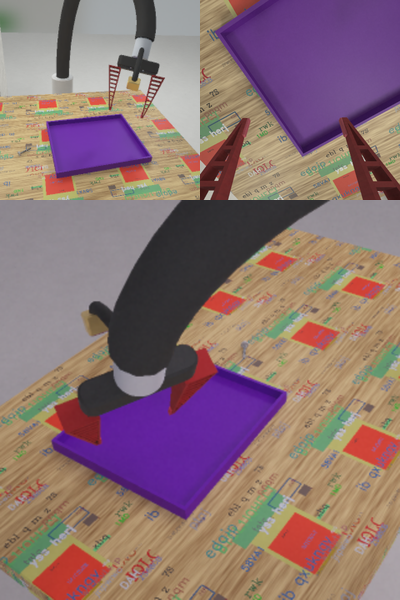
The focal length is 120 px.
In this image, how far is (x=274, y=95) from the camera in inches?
6.96

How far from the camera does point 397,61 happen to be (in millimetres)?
188

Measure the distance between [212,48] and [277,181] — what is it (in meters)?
0.24

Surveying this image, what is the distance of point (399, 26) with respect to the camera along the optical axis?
6.88 inches

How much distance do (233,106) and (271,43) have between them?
10.7cm

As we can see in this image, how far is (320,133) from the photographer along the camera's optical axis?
20.4 cm

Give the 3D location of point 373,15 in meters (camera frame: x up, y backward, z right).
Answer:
(0.112, -0.166, 0.096)

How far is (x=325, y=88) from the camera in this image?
0.18m

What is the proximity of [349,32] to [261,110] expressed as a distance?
0.544 feet

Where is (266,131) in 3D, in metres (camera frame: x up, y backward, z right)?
(-0.052, -0.194, -0.056)

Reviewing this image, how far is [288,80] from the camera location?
0.17 metres

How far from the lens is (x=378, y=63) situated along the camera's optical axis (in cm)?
18.5

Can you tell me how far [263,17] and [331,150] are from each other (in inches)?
9.05

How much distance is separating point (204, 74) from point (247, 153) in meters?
0.14

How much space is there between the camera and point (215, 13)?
14.3 centimetres

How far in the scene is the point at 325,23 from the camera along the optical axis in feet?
0.53

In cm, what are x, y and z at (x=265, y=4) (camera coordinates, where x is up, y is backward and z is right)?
(11.0, -13.7, -4.0)
